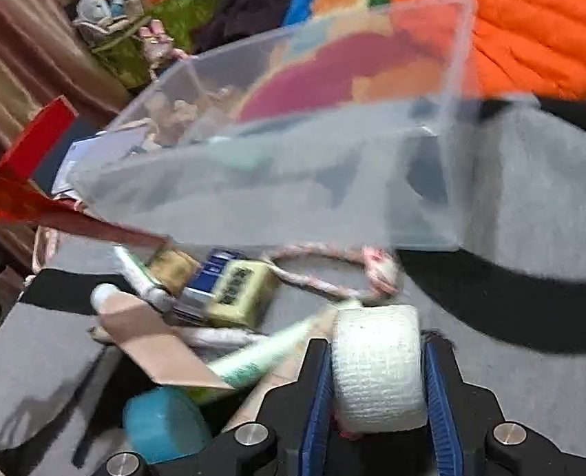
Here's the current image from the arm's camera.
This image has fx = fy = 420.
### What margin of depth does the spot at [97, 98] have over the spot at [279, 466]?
170.8 centimeters.

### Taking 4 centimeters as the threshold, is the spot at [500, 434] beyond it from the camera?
Yes.

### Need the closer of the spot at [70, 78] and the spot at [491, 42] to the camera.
The spot at [491, 42].

